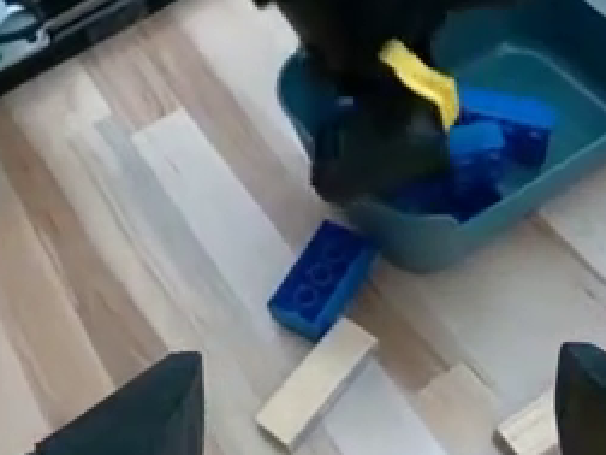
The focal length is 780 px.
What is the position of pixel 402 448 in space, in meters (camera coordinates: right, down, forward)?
(0.052, 0.116, 0.403)

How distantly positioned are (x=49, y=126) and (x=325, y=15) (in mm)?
312

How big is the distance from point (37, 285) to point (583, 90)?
37.5 cm

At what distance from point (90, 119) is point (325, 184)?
0.30 m

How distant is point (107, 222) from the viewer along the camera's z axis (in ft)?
1.69

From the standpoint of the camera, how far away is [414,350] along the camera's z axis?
0.43m

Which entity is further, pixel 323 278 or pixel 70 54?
pixel 70 54

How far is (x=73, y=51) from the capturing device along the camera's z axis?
612 mm

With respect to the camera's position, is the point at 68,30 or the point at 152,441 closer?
the point at 152,441

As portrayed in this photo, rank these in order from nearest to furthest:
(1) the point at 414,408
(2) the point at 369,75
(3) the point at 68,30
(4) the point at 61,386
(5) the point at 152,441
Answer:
1. (5) the point at 152,441
2. (2) the point at 369,75
3. (1) the point at 414,408
4. (4) the point at 61,386
5. (3) the point at 68,30

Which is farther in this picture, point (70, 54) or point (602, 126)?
point (70, 54)

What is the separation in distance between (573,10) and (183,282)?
30.0 centimetres

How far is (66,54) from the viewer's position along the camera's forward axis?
61.0cm

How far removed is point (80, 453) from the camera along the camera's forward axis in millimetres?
72

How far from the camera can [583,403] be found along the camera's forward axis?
0.09 meters

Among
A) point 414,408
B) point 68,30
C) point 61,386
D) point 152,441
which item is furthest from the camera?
point 68,30

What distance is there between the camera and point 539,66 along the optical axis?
0.53 m

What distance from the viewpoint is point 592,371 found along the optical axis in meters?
0.09

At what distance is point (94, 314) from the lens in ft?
1.57

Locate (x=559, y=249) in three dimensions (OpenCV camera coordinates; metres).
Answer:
(0.148, 0.013, 0.455)

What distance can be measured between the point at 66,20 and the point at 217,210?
0.23 metres

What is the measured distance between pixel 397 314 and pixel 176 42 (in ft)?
0.95

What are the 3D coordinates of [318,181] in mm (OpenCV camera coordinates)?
(6, -19, 333)
